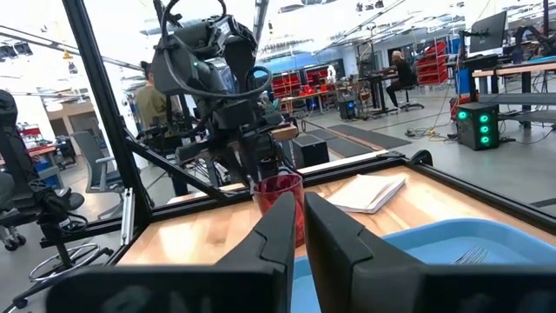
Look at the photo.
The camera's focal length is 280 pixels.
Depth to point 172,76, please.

0.39m

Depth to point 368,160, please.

0.80m

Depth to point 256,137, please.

0.45m

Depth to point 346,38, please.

5.20m

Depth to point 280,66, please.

5.25m

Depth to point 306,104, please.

5.40m

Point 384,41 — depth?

5.22m

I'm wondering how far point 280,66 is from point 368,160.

4.74m

